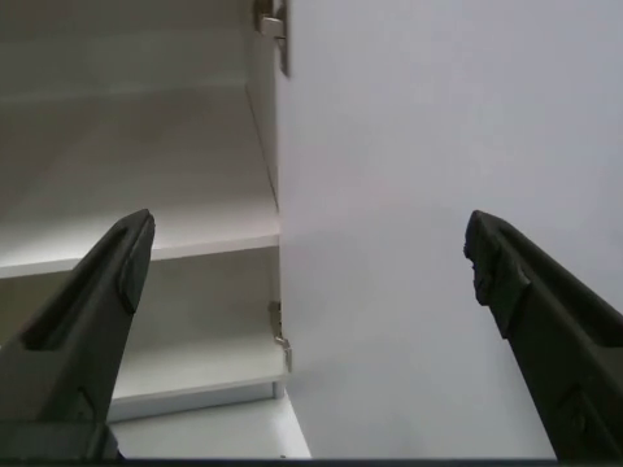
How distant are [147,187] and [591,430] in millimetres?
543

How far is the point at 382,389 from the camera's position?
0.275 metres

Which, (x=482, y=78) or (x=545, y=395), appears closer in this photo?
(x=545, y=395)

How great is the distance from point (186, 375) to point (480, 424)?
1.786 feet

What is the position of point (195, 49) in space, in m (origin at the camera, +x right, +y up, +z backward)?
(-0.204, 0.320, -0.719)

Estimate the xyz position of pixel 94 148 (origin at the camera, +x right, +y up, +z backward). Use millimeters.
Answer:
(-330, 129, -613)

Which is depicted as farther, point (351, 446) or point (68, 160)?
point (68, 160)

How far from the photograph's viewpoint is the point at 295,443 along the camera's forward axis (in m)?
0.687

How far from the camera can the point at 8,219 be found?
48.8 cm

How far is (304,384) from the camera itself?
51.4 centimetres

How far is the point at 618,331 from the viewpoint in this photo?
0.270 ft

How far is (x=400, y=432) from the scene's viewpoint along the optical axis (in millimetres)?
262

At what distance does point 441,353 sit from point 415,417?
0.061m

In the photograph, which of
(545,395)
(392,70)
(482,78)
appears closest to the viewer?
(545,395)

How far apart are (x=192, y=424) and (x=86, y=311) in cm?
71.8

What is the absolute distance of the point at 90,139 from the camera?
0.630m

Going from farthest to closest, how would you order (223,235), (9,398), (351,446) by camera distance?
(223,235) > (351,446) > (9,398)

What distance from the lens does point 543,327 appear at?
91mm

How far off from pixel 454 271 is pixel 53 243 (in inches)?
17.74

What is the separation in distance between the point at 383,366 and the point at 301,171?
0.165 metres

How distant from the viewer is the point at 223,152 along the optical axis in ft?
1.999

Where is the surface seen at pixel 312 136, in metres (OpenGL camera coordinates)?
(-0.001, 0.069, -0.304)

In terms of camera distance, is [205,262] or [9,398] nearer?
[9,398]
